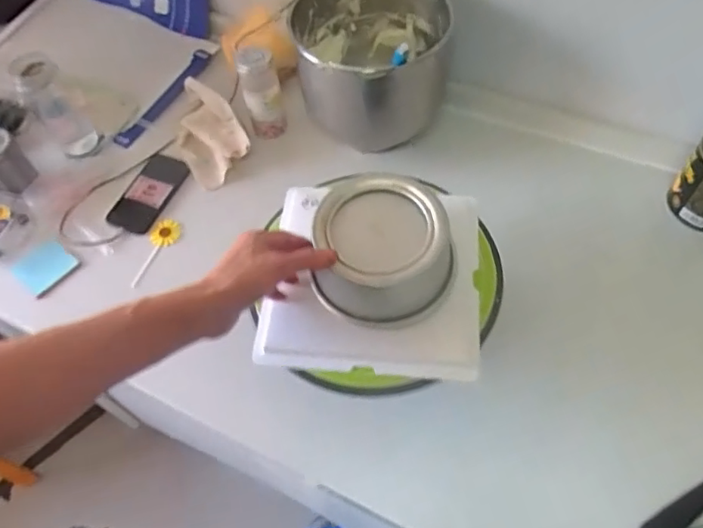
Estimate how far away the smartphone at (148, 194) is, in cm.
91.6
